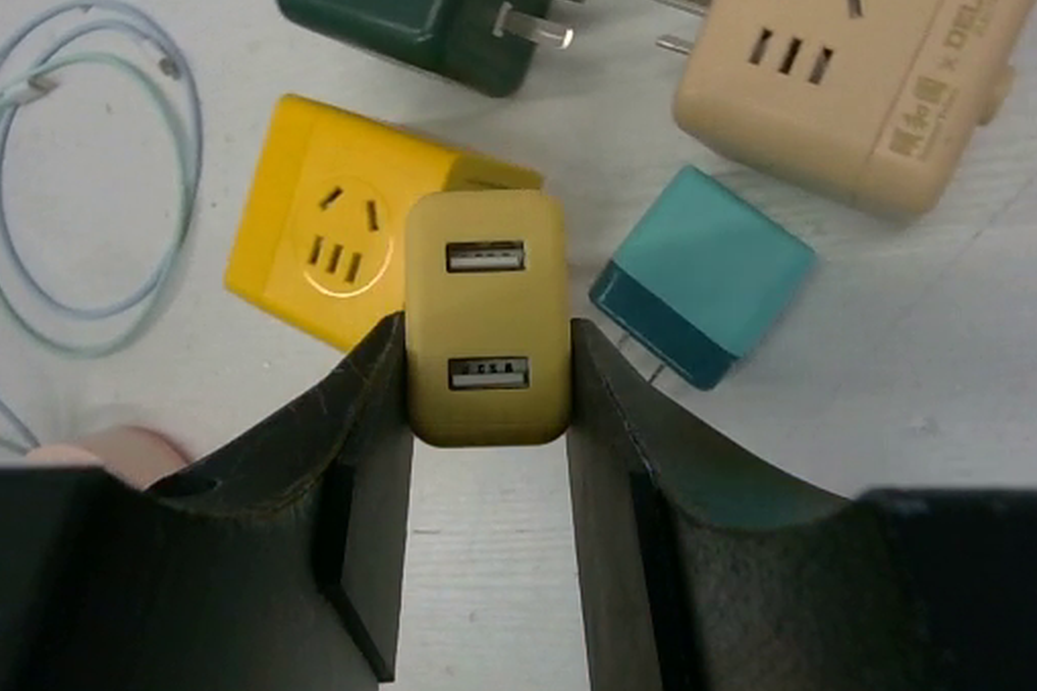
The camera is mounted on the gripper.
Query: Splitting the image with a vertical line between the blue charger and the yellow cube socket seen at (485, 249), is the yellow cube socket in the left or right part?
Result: Left.
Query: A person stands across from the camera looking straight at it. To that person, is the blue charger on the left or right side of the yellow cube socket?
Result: Left.
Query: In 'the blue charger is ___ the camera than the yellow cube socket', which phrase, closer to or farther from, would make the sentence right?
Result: Farther from.
